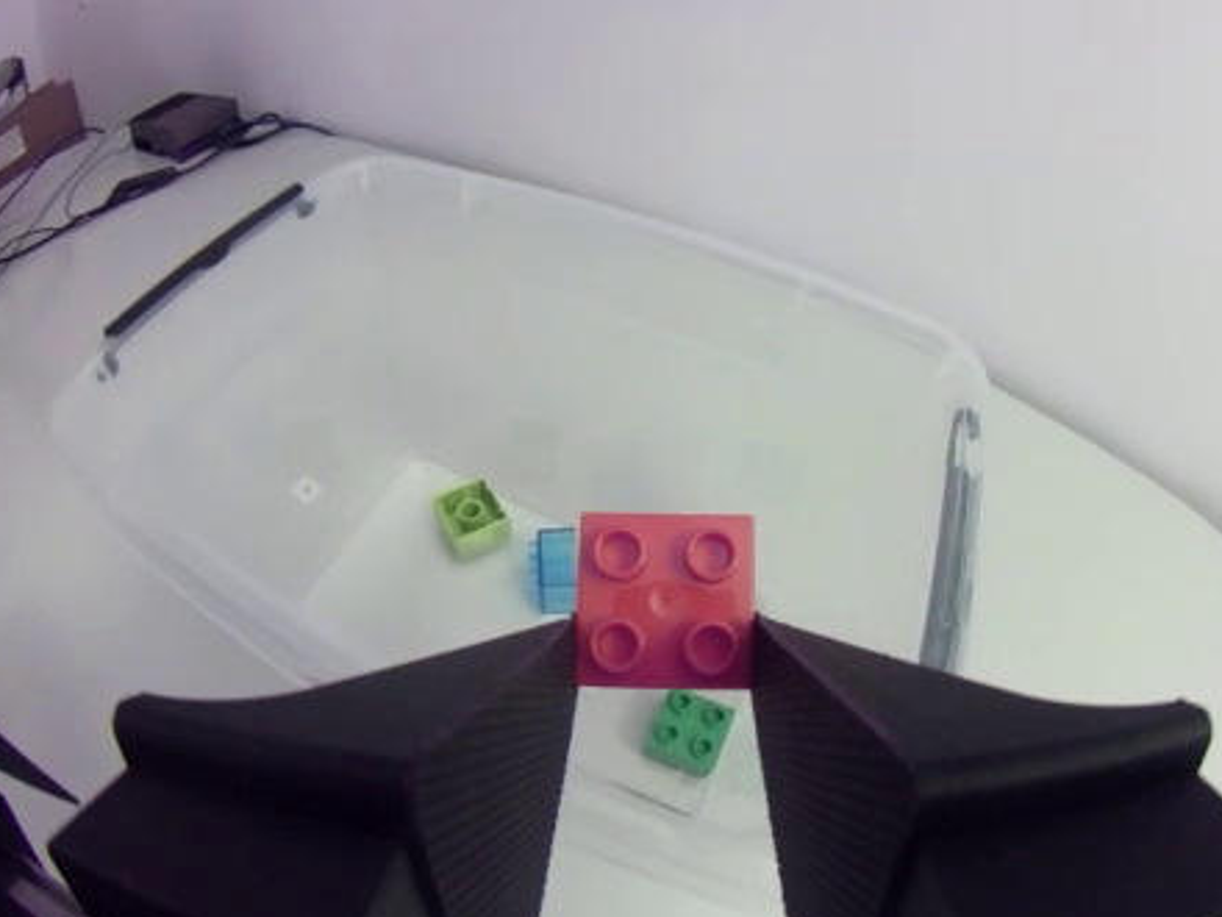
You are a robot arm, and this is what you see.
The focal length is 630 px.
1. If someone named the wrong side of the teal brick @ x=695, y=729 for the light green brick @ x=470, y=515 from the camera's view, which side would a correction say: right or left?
left
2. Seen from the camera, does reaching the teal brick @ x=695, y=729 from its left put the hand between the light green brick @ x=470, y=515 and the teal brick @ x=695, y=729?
yes
